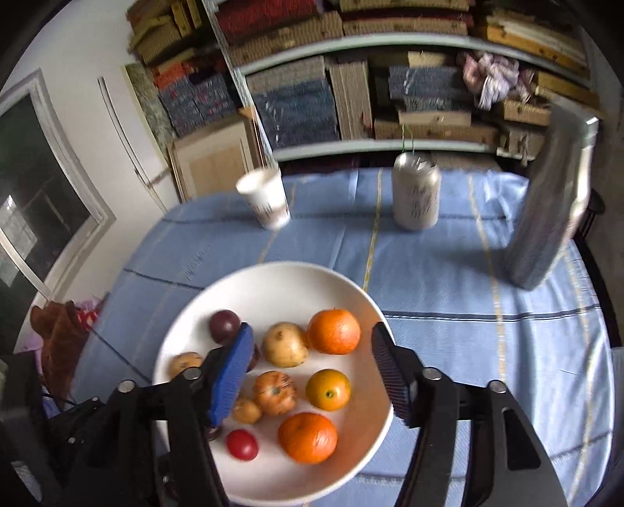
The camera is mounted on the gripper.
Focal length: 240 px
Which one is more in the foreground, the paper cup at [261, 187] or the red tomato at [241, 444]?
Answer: It looks like the red tomato is nearer.
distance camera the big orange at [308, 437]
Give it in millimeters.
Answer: 139 mm from the camera.
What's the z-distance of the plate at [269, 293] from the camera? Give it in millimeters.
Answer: Roughly 279 mm.
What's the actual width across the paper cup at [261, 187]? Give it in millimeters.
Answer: About 59 mm across.
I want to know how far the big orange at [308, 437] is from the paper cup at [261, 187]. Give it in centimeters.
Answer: The distance is about 31.1 cm.
